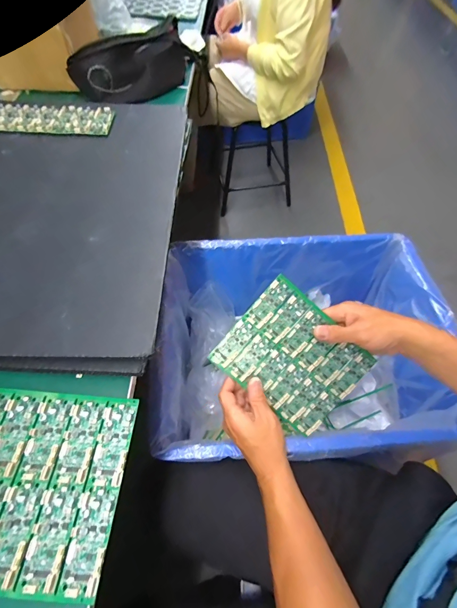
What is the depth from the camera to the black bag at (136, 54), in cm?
62.9
